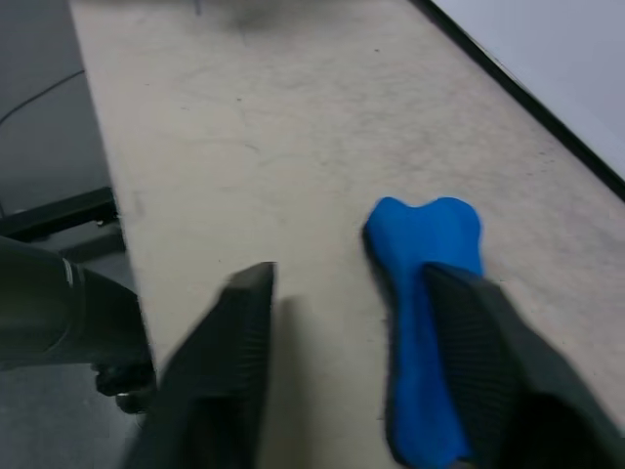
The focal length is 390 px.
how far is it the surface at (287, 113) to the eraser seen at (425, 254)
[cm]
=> Best guess: 9 cm.
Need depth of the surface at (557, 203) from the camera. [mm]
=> Somewhere near 157 mm.
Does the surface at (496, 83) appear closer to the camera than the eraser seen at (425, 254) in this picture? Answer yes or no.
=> No
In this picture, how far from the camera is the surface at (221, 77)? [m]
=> Somewhere near 0.17 m.
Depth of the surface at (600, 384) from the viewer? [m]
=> Looks like 0.12 m.
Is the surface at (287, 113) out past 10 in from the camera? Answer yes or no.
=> No
